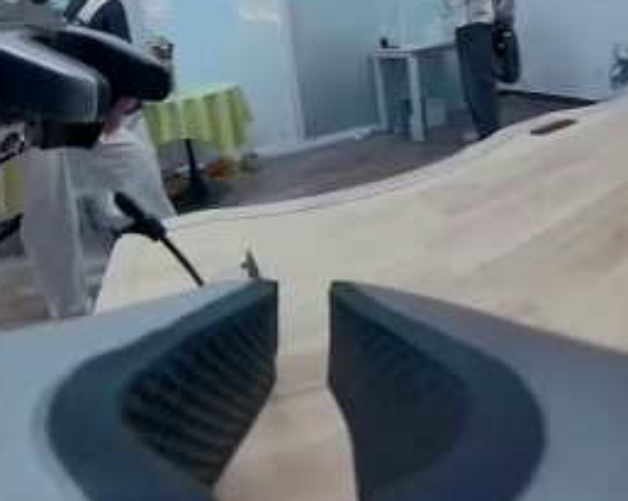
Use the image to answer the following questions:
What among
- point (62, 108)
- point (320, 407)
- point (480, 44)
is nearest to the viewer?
point (62, 108)

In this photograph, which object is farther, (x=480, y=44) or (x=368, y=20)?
(x=368, y=20)

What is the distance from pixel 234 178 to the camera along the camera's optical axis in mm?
2774

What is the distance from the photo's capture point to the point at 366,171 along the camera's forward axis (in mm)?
2573

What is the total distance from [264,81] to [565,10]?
112.77 inches

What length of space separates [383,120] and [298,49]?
104.7 centimetres

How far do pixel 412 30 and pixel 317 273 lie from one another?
3421 mm

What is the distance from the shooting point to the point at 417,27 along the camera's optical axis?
115.55 inches

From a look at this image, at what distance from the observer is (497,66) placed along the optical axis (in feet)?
6.89

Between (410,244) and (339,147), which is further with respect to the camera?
(339,147)

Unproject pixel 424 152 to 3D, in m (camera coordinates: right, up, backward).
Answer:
(0.861, 0.714, -2.702)

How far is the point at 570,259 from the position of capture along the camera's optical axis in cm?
29.7

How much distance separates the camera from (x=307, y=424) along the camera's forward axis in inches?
8.90

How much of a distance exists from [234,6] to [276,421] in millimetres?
2984

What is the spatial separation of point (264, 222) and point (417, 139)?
282.8 centimetres

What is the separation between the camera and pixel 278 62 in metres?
2.73

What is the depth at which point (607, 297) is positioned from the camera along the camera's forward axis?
0.25 meters

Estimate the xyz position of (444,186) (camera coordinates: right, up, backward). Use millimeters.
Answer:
(166, 75, -456)

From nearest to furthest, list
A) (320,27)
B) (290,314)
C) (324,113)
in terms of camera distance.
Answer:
(290,314)
(320,27)
(324,113)

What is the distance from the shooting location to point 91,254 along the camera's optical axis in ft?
6.31

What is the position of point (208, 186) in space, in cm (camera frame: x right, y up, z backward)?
(-80.2, 45.6, -270.9)

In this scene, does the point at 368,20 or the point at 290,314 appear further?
the point at 368,20

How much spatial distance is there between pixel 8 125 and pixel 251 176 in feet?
8.67
